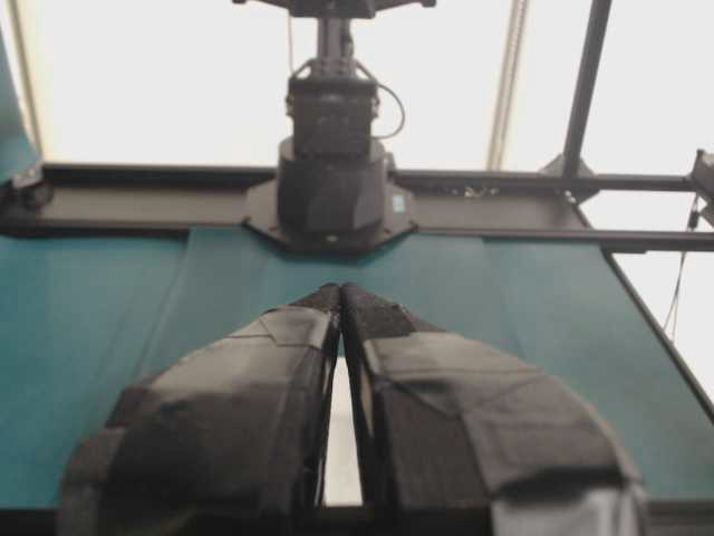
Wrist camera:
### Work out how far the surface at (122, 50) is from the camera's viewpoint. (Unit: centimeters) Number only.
133

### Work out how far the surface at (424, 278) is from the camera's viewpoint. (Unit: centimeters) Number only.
67

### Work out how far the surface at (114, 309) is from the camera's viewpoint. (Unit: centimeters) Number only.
62

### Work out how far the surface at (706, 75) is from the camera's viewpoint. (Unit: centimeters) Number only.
130

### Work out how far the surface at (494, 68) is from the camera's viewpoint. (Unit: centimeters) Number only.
131

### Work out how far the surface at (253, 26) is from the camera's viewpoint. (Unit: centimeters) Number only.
130

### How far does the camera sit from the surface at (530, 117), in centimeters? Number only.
135

